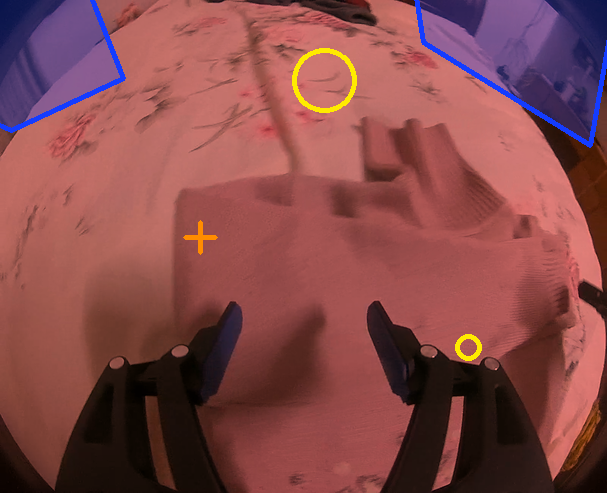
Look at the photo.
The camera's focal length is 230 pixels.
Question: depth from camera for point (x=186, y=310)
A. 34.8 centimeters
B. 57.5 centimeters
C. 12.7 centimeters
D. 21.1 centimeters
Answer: C.

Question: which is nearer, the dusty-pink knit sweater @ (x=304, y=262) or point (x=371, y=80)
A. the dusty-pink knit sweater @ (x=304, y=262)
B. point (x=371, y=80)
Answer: A.

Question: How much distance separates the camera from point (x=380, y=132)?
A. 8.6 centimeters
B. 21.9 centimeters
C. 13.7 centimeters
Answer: B.

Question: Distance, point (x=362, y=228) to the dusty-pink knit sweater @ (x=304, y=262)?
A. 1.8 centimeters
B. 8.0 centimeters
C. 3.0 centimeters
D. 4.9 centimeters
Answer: D.

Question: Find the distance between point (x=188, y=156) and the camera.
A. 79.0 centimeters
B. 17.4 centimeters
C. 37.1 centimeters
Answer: B.

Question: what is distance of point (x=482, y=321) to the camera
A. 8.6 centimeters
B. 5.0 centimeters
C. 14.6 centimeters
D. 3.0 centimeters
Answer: C.

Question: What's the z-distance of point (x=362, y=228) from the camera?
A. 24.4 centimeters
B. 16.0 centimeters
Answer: B.

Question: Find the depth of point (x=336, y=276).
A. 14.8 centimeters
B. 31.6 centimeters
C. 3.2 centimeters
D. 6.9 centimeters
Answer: A.

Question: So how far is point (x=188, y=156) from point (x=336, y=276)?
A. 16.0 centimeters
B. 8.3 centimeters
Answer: A.

